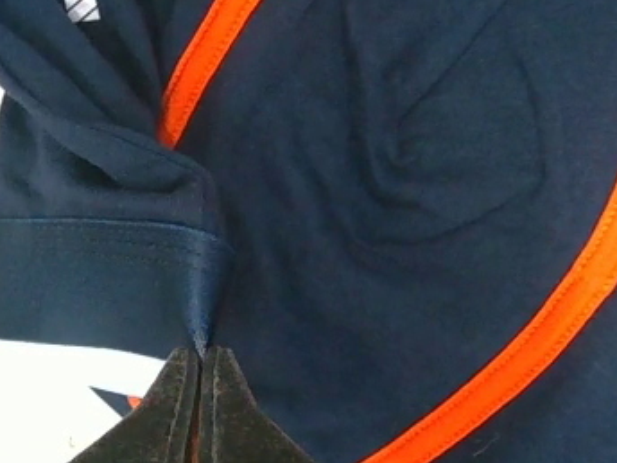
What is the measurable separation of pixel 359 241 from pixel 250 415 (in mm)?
83

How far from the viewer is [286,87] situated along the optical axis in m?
0.178

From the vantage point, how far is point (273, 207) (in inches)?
7.19

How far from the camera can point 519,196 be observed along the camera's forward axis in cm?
17.0

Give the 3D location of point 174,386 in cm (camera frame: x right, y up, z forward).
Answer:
(-2.2, -2.6, 11.4)

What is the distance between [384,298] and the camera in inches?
7.02

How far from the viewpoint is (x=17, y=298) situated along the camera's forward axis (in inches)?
6.63

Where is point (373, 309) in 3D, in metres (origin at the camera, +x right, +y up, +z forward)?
(0.016, -0.020, 0.179)

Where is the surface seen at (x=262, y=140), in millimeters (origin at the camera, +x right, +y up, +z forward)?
(-12, 23, 181)

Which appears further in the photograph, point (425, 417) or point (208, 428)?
point (425, 417)

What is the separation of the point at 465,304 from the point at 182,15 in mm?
101

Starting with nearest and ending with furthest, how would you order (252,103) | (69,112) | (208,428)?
(208,428)
(69,112)
(252,103)

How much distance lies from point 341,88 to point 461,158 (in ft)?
0.110

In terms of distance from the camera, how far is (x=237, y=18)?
177mm

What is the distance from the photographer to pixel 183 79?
18.2 centimetres

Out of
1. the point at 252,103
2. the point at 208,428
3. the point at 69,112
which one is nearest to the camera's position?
the point at 208,428

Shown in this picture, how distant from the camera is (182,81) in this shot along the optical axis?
182mm

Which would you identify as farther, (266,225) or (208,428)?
(266,225)

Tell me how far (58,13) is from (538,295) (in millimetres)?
130

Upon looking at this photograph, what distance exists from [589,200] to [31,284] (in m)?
0.133

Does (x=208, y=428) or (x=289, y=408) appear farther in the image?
(x=289, y=408)

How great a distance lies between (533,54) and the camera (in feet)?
0.545

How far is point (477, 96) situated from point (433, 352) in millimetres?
62
